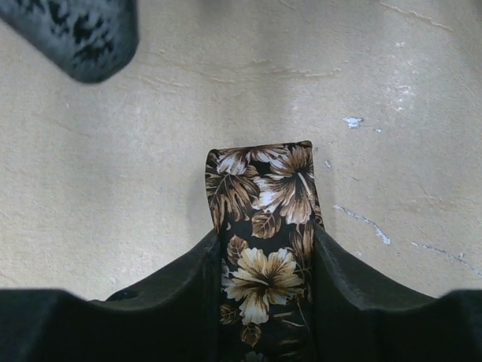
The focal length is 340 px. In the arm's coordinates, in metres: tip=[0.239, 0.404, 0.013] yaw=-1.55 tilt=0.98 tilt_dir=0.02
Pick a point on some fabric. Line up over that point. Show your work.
Fabric: pixel (258, 177)
Going straight down, the gripper lands at: (267, 229)
Gap right in the image ≈ -0.004 m
Gap up in the image ≈ 0.019 m
Image right, in the arm's axes = (cos(yaw), sin(yaw)) = (cos(-1.55), sin(-1.55)) = (0.021, -1.000)
Image up, in the arm's axes = (-sin(yaw), cos(yaw)) = (1.000, 0.021)
Move = gap right × image right + gap up × image up = -0.004 × (0.021, -1.000) + 0.019 × (1.000, 0.021) = (0.019, 0.004) m
Target = tip + move = (0.239, 0.404) + (0.019, 0.004) = (0.258, 0.408) m
Distance to move = √(0.019² + 0.004²) = 0.019 m
Lined up already (within 0.02 m)? 0.019 < 0.02, so yes
